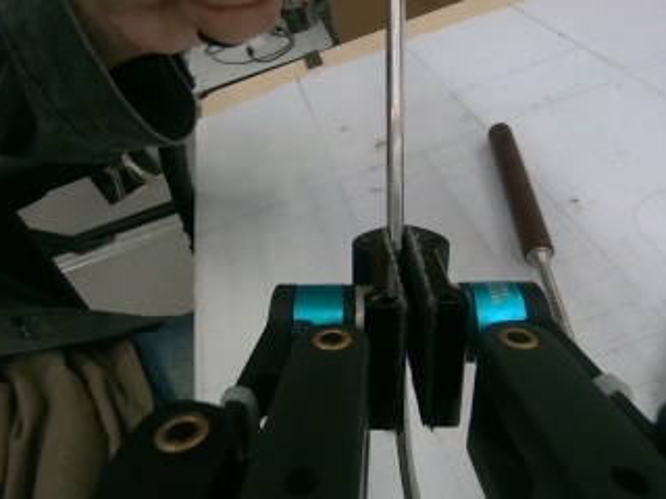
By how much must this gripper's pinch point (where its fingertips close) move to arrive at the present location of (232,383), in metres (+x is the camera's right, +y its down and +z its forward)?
(-0.071, 0.071, 0.151)

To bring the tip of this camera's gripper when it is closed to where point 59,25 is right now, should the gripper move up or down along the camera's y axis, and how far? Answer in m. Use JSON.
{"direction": "up", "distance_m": 0.127}

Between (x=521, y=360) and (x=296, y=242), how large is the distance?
271 millimetres

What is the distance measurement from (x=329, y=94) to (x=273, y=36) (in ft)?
6.235

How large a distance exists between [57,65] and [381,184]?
219 mm

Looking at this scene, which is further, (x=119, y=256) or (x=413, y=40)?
(x=119, y=256)

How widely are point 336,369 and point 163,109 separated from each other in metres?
0.330

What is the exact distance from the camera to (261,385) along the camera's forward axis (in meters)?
0.073

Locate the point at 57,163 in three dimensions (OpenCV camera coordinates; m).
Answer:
(-0.223, -0.070, 0.373)

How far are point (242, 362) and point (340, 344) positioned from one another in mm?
214

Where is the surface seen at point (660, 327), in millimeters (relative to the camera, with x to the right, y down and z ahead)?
(161, 38, 215)

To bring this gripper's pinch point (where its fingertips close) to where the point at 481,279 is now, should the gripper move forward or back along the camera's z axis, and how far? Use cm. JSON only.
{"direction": "forward", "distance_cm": 15.1}

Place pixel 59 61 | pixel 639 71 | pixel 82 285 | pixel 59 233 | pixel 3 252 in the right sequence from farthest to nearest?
pixel 59 233 > pixel 82 285 > pixel 3 252 > pixel 639 71 > pixel 59 61

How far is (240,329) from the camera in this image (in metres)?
0.288

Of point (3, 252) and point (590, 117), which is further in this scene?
point (3, 252)

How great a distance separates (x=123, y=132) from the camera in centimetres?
29.6

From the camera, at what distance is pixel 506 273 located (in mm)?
261

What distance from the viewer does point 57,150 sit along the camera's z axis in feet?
1.041

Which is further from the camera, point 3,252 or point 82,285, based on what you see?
point 82,285

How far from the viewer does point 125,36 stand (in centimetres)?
25.3

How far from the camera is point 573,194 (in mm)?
287

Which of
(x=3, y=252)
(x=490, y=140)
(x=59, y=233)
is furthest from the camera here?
(x=59, y=233)

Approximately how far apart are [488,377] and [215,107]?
0.520m

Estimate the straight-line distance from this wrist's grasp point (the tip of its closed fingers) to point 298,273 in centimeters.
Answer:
19.9

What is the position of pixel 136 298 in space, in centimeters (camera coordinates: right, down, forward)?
(-57.0, 14.2, 133.5)

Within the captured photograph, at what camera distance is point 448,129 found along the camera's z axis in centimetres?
36.9

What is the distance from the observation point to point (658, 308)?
8.70 inches
